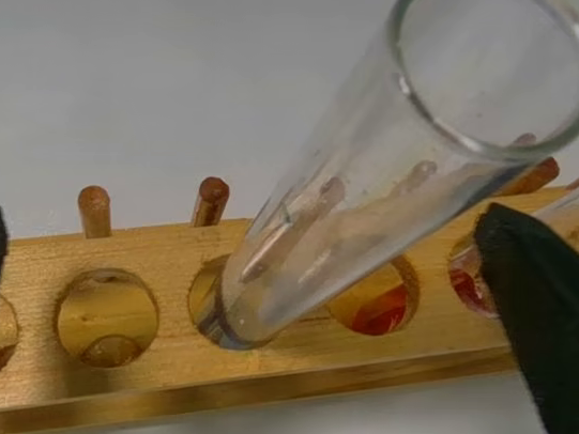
Given 200 millimetres, is pixel column 374, row 242 nearer the camera than that? Return a boolean. Answer: true
Distance between pixel column 345, row 366 and pixel column 458, row 232 please
A rough figure will do. Write numbers in words. Answer: forty-four millimetres
Pixel column 374, row 242 from pixel column 527, row 289, distance? A rough figure will do. Write numbers in words. Answer: thirty-nine millimetres
Which is closer to where the photo was taken from, pixel column 527, row 289 or pixel column 458, row 232? Answer: pixel column 527, row 289
Out of pixel column 179, row 168 and pixel column 345, row 366, which one is the farther away? Answer: pixel column 179, row 168
